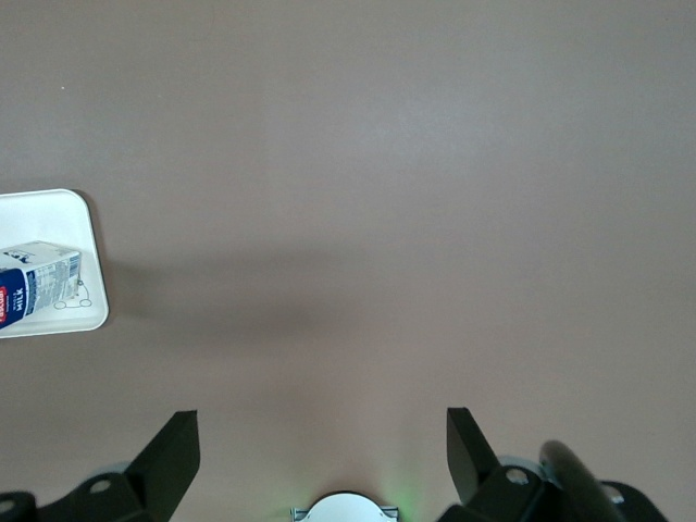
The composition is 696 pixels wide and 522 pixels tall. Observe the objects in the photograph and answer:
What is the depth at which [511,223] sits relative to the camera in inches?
24.88

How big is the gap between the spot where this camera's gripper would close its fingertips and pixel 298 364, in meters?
0.526

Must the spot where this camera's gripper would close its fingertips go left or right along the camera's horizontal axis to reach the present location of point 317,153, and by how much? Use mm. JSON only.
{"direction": "left", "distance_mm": 38}

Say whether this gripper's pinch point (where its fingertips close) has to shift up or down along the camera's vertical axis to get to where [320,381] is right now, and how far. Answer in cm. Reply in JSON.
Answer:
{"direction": "down", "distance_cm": 13.1}

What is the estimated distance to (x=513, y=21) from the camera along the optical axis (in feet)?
1.902

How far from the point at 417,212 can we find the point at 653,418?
526 millimetres

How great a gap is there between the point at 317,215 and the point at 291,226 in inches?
1.62

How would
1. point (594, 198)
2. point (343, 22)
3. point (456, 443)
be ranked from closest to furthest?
point (456, 443), point (343, 22), point (594, 198)

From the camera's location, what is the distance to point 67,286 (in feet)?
2.036

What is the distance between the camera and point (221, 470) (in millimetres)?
710

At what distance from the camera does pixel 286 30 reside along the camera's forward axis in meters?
0.583

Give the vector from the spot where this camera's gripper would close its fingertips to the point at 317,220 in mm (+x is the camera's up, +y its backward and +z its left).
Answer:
(123, -468, 40)

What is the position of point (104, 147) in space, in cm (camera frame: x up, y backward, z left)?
(16.9, -61.2, 36.0)

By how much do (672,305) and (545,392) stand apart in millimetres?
239

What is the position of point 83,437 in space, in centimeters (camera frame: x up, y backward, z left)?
(-29.4, -69.9, 44.9)

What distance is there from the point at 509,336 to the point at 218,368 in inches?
18.43

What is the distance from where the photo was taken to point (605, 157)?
2.012 feet

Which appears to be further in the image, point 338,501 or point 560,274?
point 338,501

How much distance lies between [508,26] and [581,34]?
0.103 metres

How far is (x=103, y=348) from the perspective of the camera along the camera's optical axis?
0.669 metres

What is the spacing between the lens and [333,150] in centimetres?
61.3

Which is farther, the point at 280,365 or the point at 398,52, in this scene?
the point at 280,365

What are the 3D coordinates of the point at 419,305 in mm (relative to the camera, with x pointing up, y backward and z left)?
(-66, -656, -107)

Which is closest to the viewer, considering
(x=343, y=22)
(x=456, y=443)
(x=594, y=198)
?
(x=456, y=443)

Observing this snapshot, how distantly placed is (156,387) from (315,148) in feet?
1.514

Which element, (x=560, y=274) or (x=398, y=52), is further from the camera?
(x=560, y=274)

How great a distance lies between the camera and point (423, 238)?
0.636 meters
